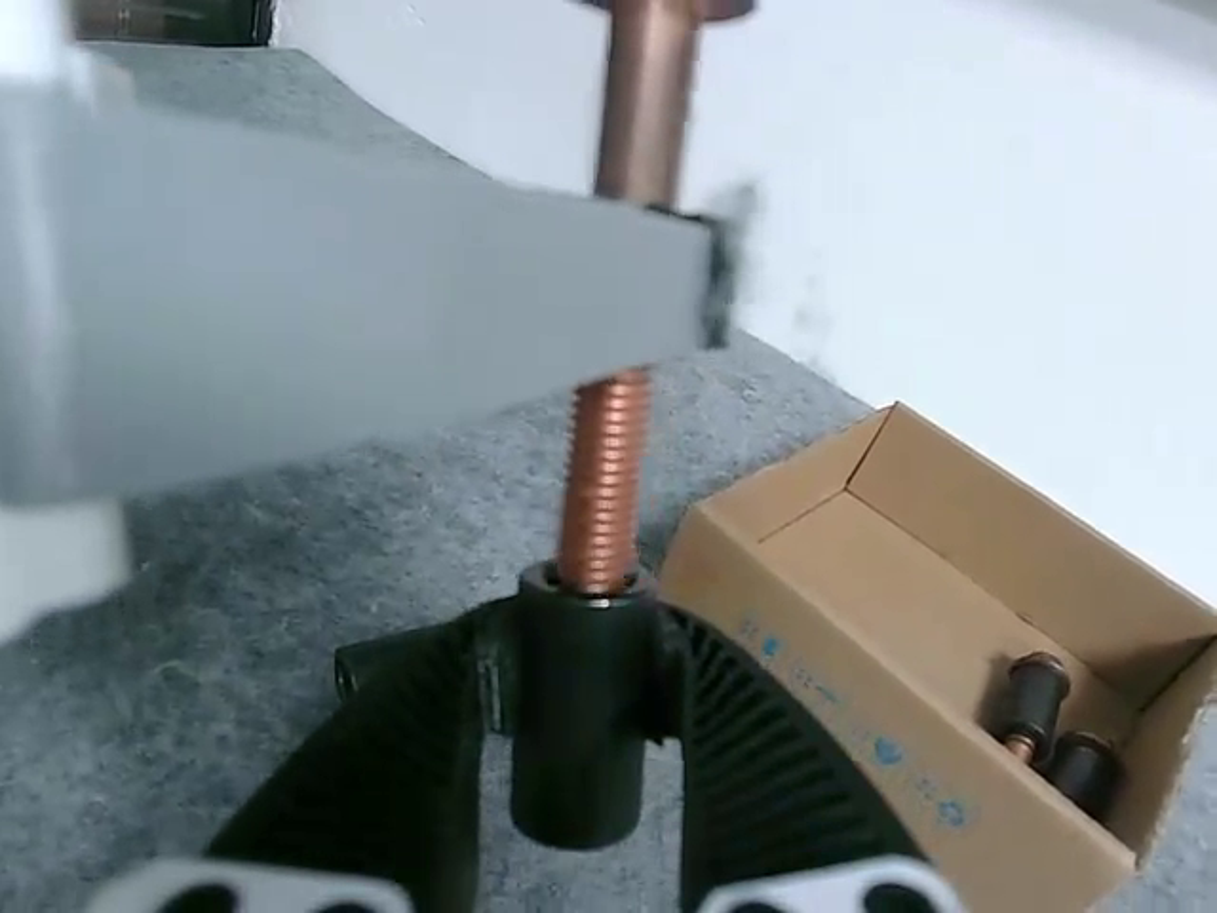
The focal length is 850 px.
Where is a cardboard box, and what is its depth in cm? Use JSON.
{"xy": [885, 569], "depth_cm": 36.0}
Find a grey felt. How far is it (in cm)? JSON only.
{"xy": [154, 702], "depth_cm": 22.0}
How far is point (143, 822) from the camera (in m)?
0.196
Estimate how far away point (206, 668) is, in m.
0.232
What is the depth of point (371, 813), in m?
0.080
